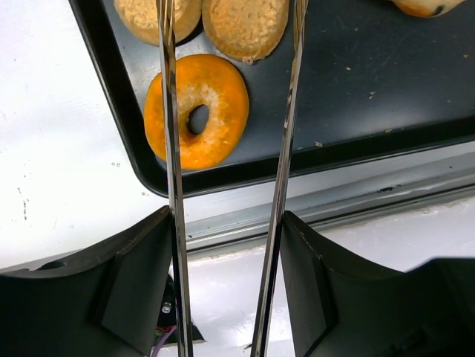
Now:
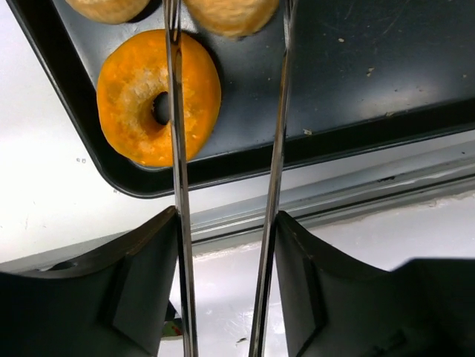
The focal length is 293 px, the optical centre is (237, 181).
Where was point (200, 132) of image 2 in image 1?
[231, 138]
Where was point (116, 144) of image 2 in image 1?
[157, 148]
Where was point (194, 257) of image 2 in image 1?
[210, 258]
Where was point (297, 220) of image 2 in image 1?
[305, 223]
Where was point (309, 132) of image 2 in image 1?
[320, 144]
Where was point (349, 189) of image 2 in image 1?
[353, 197]
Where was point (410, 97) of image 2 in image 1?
[405, 117]
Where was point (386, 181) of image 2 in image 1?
[385, 192]
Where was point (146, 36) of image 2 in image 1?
[191, 59]
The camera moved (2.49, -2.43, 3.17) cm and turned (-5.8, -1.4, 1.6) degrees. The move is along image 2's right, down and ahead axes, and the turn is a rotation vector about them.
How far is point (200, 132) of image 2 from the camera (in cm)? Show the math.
Match in image 1: (231, 138)
Lens distortion: small
Corrected for the turn = (231, 138) rotated by (5.8, 1.4, -1.6) degrees = (236, 107)
Disparity in x = 236 - 200 = 36 px
Pixels from centre = 236 - 237 = -1 px
Depth = (focal length * move right - pixels from centre * move ahead) / disparity = (293 * 2.49 - (-1) * 3.17) / 36 = (729.57 - (-3.17)) / 36 = 732.74 / 36 = 20.4 cm
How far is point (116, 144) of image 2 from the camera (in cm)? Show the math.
Match in image 1: (157, 148)
Lens distortion: small
Corrected for the turn = (157, 148) rotated by (5.8, 1.4, -1.6) degrees = (162, 120)
Disparity in x = 162 - 116 = 46 px
Pixels from centre = 162 - 237 = -75 px
Depth = (focal length * move right - pixels from centre * move ahead) / disparity = (293 * 2.49 - (-75) * 3.17) / 46 = (729.57 - (-237.75)) / 46 = 967.32 / 46 = 21.0 cm
